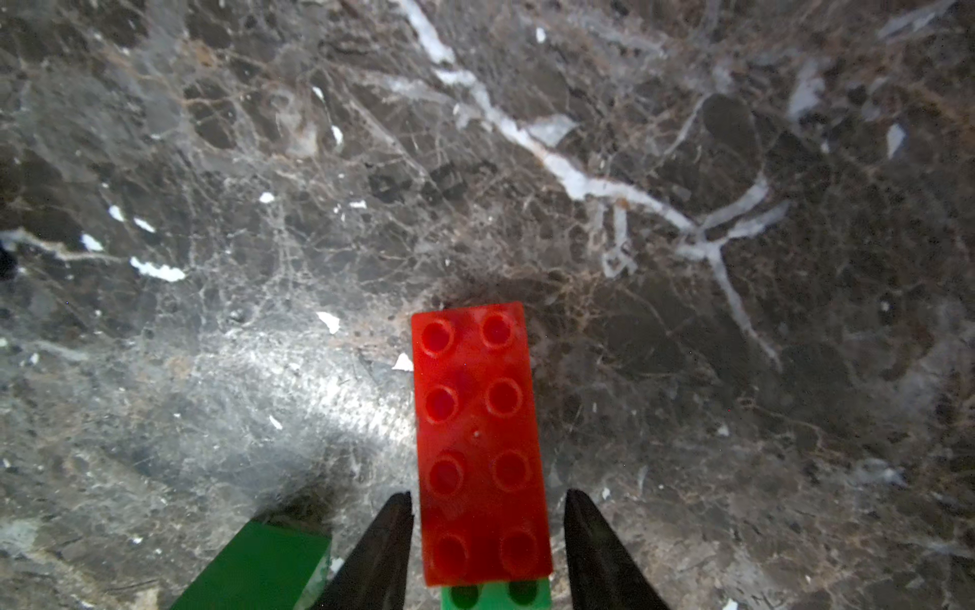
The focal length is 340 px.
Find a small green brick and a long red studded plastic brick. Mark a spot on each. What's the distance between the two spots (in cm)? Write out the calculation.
Small green brick: pixel (492, 591), depth ≈ 8.7 cm
Long red studded plastic brick: pixel (482, 486), depth ≈ 8.5 cm
Gap in the image plane ≈ 2.6 cm
Depth gap = 8.7 - 8.5 = 0.2 cm
Total distance = sqrt(gap in the image plane^2 + depth gap^2) = sqrt(2.6^2 + 0.2^2) = 2.6 cm
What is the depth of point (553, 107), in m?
0.103
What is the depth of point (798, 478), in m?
0.119
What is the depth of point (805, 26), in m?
0.098
